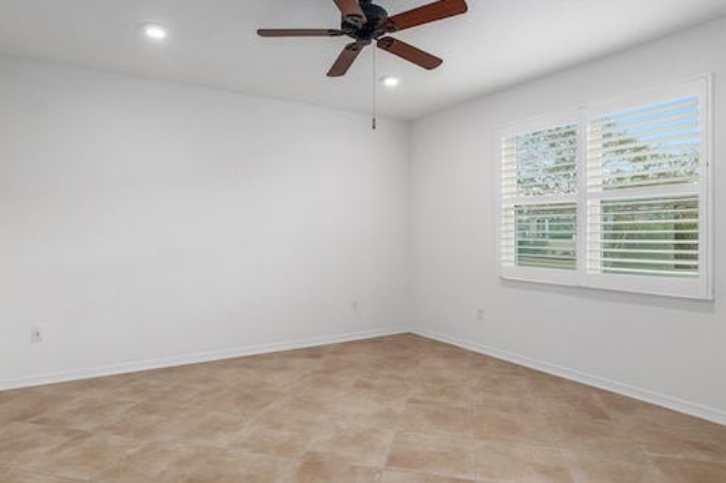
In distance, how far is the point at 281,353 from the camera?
15.8 ft

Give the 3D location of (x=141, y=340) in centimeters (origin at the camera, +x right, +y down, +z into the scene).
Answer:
(-211, 94, 420)

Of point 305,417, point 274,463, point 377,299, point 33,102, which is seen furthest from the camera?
point 377,299

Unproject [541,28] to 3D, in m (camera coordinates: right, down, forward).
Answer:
(1.28, -1.53, 3.18)

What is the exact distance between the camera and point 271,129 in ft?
16.0

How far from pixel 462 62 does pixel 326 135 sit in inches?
76.8

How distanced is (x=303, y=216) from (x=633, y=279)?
328cm

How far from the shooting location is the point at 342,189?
5.39m

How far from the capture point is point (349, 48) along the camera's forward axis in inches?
105

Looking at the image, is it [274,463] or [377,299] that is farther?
[377,299]

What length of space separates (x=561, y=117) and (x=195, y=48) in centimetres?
322

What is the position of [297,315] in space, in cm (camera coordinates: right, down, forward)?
(-74, 84, 508)

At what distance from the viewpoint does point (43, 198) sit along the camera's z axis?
3.79 metres

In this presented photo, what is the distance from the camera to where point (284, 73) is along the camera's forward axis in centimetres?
407

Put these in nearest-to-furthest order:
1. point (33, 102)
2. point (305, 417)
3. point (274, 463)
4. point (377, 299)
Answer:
point (274, 463), point (305, 417), point (33, 102), point (377, 299)

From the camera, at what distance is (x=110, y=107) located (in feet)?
13.3

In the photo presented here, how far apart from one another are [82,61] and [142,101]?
571 mm

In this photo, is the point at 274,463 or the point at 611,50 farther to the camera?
the point at 611,50

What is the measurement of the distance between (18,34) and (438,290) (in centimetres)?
465

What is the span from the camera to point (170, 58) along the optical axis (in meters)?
3.72

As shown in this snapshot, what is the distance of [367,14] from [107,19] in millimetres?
1896

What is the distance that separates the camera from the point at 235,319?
4683 millimetres
